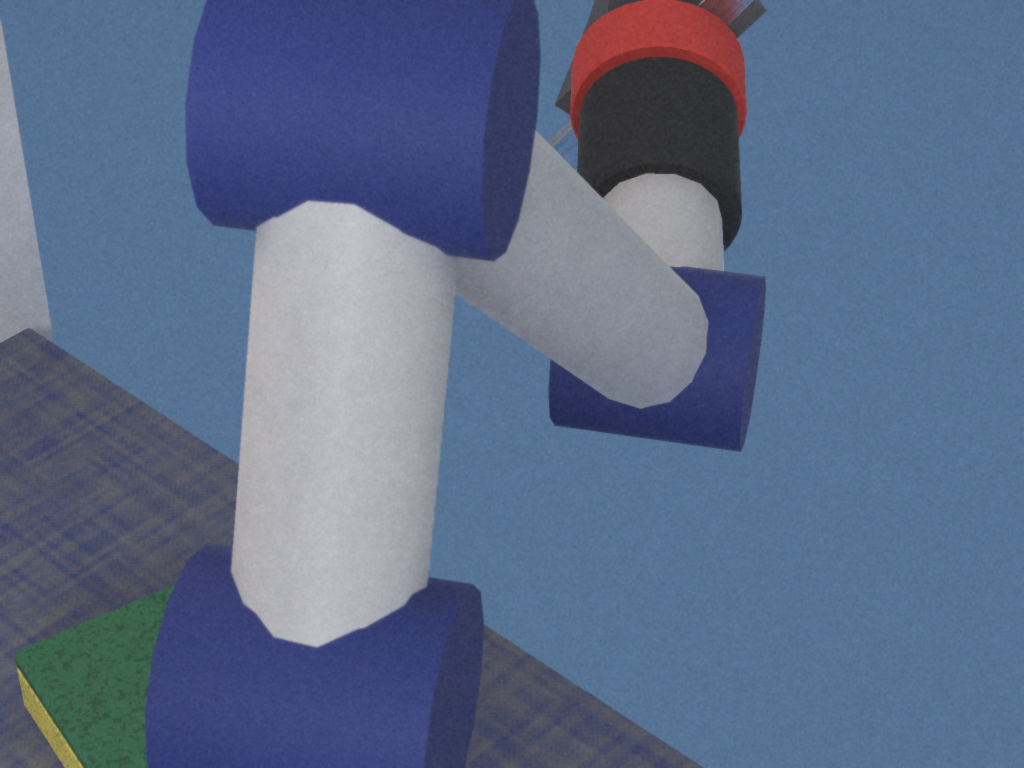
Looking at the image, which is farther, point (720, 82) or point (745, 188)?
point (745, 188)

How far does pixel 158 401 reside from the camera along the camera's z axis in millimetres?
2342

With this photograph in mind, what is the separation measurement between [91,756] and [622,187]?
0.283 meters

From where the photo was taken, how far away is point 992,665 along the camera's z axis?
6.638 feet

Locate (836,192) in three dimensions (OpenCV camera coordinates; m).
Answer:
(0.411, -0.243, 2.680)

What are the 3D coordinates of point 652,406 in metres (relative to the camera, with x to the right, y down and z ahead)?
(0.049, 0.008, 0.740)

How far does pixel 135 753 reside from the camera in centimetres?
71.5

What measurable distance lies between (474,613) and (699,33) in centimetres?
37.7

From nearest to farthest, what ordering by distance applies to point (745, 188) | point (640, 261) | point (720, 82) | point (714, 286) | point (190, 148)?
point (190, 148) < point (640, 261) < point (714, 286) < point (720, 82) < point (745, 188)

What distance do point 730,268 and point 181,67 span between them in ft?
2.850

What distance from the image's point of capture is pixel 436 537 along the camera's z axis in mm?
2166

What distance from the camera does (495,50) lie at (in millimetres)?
463

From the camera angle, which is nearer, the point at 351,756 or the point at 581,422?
the point at 351,756

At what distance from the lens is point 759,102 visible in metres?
2.856

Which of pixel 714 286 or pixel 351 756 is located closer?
pixel 351 756

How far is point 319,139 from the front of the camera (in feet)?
1.537

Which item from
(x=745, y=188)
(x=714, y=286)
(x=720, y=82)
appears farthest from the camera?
(x=745, y=188)

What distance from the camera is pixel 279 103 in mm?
468

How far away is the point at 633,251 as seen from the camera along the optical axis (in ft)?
2.083

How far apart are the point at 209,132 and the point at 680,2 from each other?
1.349ft

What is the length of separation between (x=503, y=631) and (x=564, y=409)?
4.356 feet

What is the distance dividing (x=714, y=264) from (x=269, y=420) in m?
0.315

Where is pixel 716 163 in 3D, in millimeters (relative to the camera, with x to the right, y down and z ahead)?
(77, -83, 798)
